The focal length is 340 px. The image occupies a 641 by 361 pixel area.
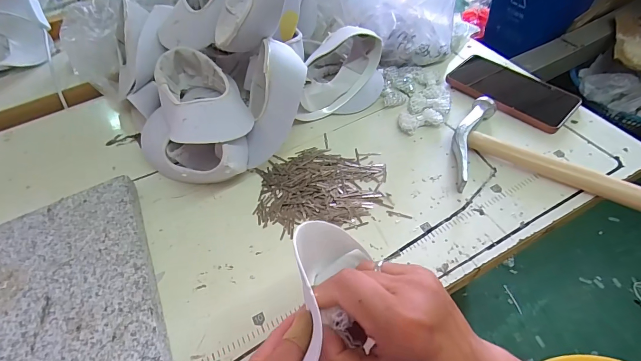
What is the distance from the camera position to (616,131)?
1.379 feet

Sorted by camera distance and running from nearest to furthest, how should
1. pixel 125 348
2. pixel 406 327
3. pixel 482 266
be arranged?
1. pixel 406 327
2. pixel 125 348
3. pixel 482 266

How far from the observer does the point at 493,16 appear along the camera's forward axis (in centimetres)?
162.9

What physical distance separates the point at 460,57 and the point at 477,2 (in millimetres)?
1789

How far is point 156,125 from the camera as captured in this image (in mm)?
439

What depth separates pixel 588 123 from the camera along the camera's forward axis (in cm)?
43.3

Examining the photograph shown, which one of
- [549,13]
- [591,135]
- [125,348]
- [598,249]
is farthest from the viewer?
[549,13]

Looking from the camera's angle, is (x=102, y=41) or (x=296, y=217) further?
(x=102, y=41)

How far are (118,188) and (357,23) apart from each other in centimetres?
43.1

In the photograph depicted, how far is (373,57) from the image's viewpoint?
488 millimetres

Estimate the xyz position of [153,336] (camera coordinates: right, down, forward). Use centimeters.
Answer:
(-15.0, 14.0, 30.3)

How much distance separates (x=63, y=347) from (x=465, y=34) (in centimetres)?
66.5

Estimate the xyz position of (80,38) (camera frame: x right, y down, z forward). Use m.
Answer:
(-0.356, -0.210, 0.499)

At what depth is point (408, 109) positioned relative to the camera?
481 millimetres

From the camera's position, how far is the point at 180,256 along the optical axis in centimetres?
37.8

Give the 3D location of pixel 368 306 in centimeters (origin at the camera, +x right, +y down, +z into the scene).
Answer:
(2.5, 6.6, 17.6)

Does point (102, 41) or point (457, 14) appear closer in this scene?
point (102, 41)

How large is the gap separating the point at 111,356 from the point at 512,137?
495 millimetres

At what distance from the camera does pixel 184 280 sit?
358 millimetres

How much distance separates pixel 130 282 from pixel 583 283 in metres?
1.263

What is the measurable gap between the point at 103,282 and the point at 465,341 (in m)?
0.334

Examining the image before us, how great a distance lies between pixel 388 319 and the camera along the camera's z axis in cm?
17.1

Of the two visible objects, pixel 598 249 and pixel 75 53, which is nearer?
pixel 75 53
